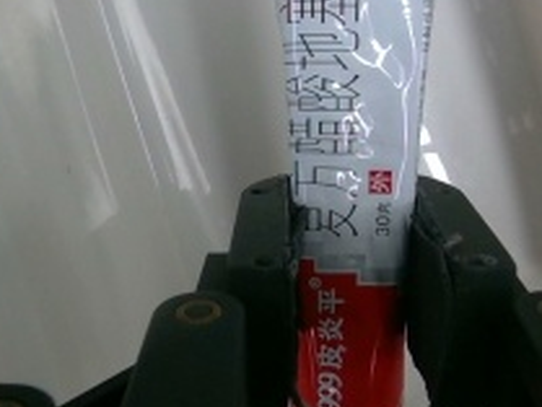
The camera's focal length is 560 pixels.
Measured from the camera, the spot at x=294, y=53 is 8.3 centimetres away.
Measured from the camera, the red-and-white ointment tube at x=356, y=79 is 8.4 centimetres away.
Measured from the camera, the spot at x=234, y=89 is 21.1 centimetres away.
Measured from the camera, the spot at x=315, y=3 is 8.0 centimetres away.
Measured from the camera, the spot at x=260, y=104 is 21.1 centimetres away.
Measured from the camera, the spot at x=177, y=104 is 21.3 centimetres away.
